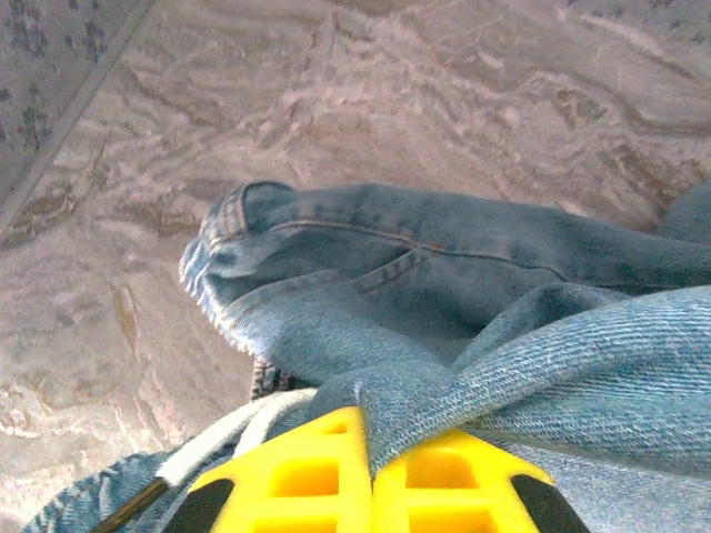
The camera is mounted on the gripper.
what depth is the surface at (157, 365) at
approx. 11.9 inches
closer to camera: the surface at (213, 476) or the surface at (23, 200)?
the surface at (213, 476)
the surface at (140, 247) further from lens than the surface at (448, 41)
no
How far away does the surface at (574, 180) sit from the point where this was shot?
approx. 15.2 inches
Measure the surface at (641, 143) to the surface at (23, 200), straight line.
approx. 21.2 inches
